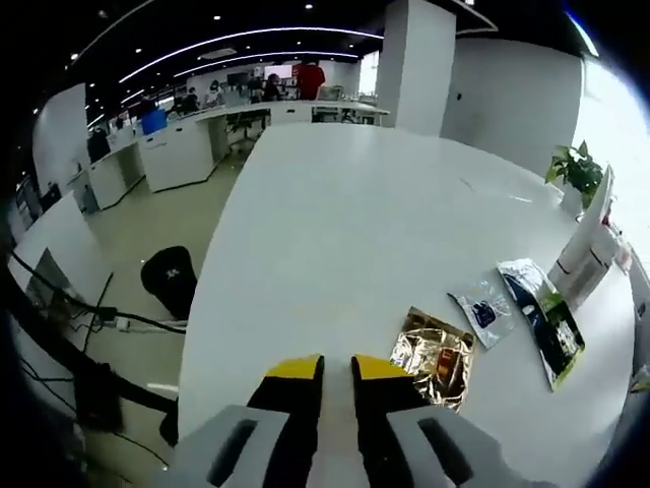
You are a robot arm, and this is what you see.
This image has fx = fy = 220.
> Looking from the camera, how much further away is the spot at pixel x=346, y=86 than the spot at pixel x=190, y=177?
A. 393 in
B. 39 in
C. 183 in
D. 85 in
D. 85 in
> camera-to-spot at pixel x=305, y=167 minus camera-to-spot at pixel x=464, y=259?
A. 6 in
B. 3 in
A. 6 in
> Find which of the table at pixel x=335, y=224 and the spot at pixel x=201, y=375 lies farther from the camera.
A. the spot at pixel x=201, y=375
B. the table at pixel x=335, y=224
B. the table at pixel x=335, y=224
